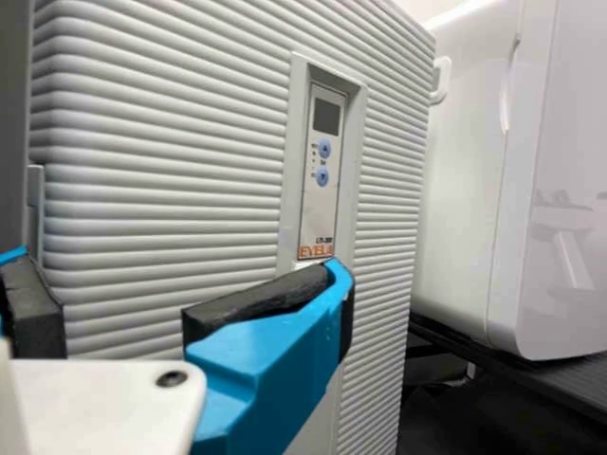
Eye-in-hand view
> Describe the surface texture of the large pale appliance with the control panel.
Its surface is covered in horizontal ridges.
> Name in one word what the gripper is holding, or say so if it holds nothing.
Nothing
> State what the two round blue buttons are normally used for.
They are normally pressed to adjust the appliance's settings.
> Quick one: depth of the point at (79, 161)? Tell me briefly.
Depth: 178mm.
